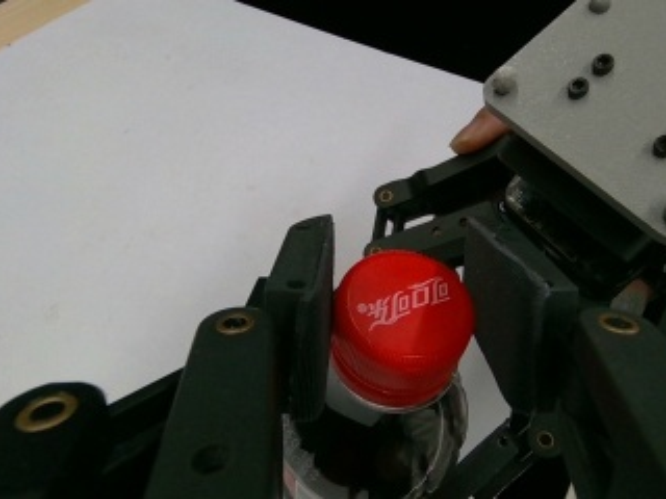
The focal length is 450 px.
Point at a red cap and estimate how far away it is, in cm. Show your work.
Pixel: (402, 306)
Edges: (397, 409), (409, 251)
Size in the image = sqrt((409 - 397)^2 + (409 - 251)^2) = 158 px
Actual size ≈ 3.4 cm
Distance from the camera = focal length * actual size / size in the image = 450 * 3.4 / 158 = 9.7 cm
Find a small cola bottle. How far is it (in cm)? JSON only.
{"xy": [375, 452], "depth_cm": 12.5}
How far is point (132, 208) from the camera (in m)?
0.32
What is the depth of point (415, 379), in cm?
8.9
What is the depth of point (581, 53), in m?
0.10
